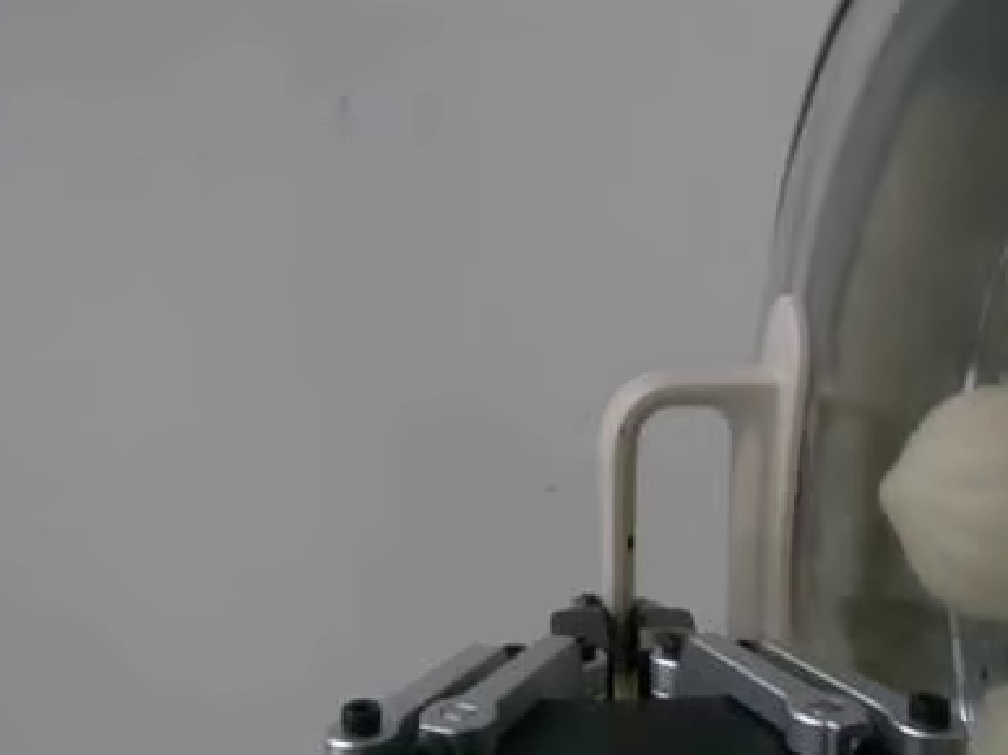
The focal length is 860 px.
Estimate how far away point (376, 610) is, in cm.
55.9
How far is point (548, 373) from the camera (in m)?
0.532
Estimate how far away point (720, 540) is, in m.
0.550
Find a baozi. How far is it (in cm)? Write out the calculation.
Location: (985, 482)
Endpoints: (984, 389), (984, 618)
Span in pixels = 618 − 389 = 229 px
Actual span ≈ 7.3 cm
Distance = focal length × actual span / span in pixels = 860 × 7.3 / 229 = 27.4 cm
